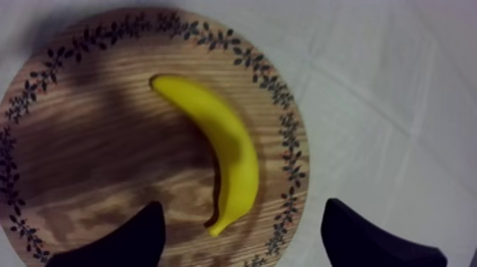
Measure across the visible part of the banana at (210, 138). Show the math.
Physical span ~ 13.7 cm
Endpoints: (187, 78), (241, 215)
Span in pixels = sqrt((241 - 187)**2 + (215 - 78)**2) = 147 px
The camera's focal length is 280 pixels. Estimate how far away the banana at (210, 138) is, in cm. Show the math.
Distance from the camera = focal length * physical span / span in pixels = 280 * 13.7 / 147 = 26.1 cm
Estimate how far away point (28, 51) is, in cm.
19.0
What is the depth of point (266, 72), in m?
0.267
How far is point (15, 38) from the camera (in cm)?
18.2
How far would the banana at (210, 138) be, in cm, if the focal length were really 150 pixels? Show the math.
Distance from the camera = focal length * physical span / span in pixels = 150 * 13.7 / 147 = 14.0 cm
